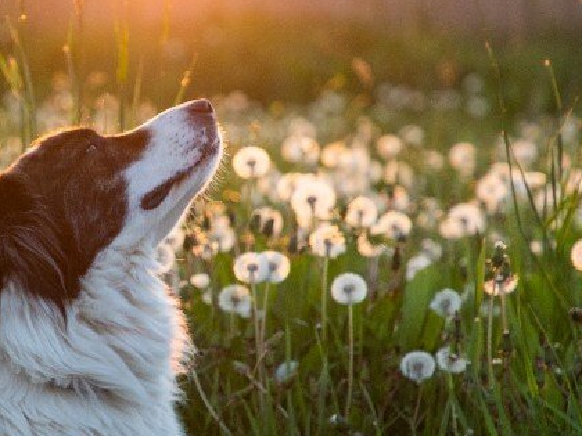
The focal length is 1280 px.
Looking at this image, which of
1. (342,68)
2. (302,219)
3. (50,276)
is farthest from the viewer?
(342,68)

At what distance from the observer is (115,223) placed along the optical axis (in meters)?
3.72

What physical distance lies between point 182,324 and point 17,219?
27.9 inches

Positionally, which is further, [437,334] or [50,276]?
[437,334]

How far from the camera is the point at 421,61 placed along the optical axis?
64.1ft

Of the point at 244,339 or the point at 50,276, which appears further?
the point at 244,339

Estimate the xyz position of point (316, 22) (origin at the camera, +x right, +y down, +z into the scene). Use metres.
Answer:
(0.41, -3.25, 21.62)

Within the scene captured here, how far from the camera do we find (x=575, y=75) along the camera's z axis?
705 inches

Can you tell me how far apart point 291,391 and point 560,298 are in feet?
3.13

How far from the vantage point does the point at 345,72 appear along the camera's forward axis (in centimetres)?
1915

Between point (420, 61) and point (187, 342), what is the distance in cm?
1592

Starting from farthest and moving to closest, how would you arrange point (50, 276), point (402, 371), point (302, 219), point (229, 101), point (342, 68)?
1. point (342, 68)
2. point (229, 101)
3. point (302, 219)
4. point (402, 371)
5. point (50, 276)

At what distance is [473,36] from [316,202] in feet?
57.1

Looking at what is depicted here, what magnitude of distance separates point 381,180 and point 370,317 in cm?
286

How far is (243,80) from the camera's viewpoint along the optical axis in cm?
1861

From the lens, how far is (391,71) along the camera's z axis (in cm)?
1953

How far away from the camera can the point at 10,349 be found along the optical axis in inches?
139

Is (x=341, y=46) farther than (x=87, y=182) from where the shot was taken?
Yes

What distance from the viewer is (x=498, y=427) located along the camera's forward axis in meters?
4.20

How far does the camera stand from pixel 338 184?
24.1 feet

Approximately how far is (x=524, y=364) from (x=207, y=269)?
135 centimetres

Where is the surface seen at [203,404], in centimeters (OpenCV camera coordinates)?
(-32, 70, 473)

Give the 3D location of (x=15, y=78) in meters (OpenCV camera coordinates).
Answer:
(-1.03, -0.53, 4.76)
